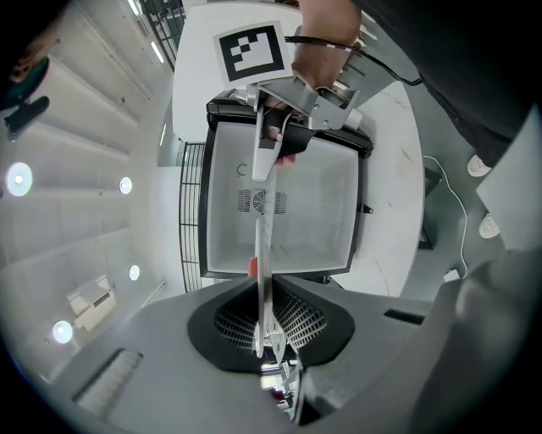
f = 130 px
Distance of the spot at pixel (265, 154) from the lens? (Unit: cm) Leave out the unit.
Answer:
14.9
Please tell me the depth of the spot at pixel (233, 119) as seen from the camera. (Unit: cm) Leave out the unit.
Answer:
26.2
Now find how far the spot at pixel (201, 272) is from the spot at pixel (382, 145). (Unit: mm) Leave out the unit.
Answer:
636
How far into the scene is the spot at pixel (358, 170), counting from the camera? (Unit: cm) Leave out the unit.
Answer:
35.5
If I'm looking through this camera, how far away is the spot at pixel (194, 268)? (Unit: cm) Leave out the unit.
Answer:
406.5
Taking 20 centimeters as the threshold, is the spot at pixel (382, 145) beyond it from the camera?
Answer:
Yes
